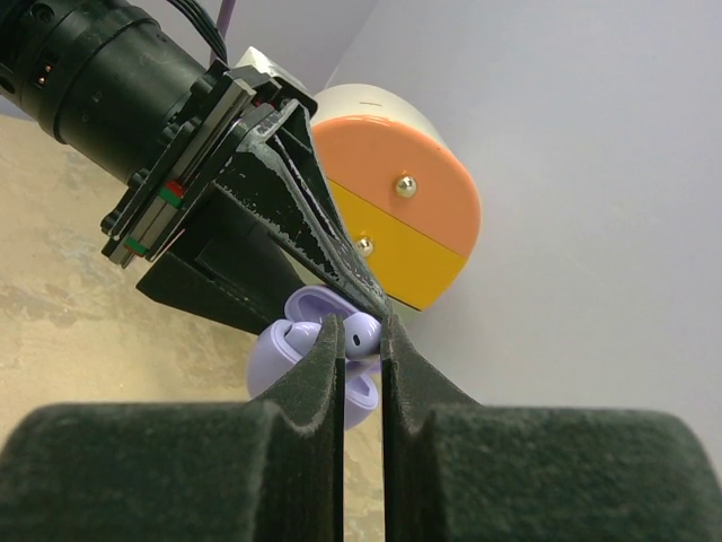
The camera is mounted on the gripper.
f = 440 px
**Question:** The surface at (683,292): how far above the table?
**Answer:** Approximately 28.3 centimetres

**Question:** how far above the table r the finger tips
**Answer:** Approximately 23.9 centimetres

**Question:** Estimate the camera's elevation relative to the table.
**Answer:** Approximately 31.9 centimetres

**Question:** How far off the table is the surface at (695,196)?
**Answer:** Approximately 35.5 centimetres

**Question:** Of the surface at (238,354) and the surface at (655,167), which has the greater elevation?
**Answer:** The surface at (655,167)

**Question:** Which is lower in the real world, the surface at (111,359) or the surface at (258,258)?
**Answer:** The surface at (111,359)

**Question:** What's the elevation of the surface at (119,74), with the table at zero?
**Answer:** Approximately 25.3 centimetres

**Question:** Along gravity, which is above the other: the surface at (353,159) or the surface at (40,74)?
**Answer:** The surface at (40,74)

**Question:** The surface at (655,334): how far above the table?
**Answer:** Approximately 23.6 centimetres

